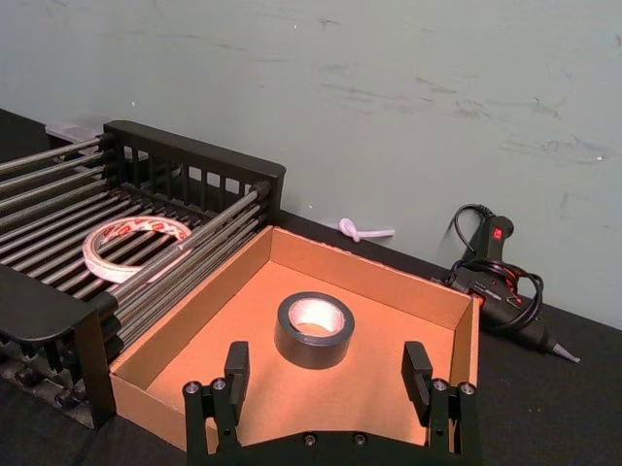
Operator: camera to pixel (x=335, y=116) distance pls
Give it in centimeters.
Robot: 42
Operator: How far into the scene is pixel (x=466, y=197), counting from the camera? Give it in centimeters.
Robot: 40
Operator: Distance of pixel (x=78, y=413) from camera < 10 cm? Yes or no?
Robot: No
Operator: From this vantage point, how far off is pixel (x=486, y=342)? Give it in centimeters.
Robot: 33
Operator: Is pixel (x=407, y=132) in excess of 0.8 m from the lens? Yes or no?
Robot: No
